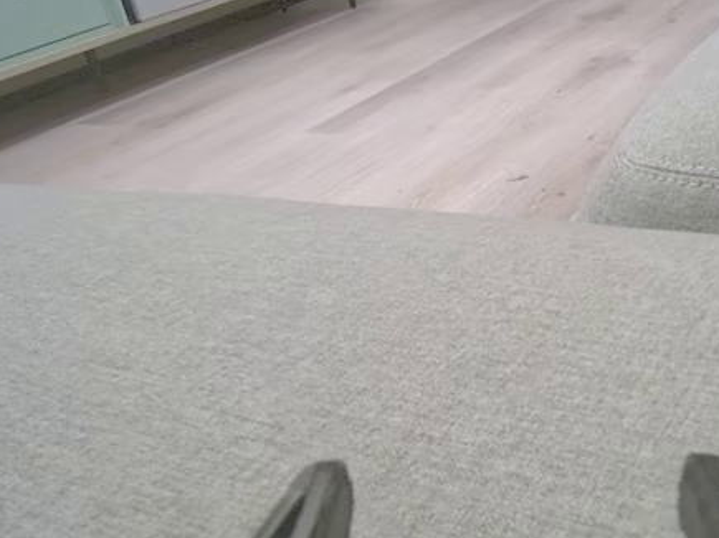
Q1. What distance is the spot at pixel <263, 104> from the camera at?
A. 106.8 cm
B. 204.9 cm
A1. B

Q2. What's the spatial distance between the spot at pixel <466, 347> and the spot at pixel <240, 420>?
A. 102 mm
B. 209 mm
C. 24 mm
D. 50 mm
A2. D

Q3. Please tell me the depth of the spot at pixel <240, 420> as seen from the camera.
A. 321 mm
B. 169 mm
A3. B

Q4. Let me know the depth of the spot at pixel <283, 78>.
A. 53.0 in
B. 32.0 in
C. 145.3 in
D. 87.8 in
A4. D

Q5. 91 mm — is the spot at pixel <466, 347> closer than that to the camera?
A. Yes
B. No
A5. B

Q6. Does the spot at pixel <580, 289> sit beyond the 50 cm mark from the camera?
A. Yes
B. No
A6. B

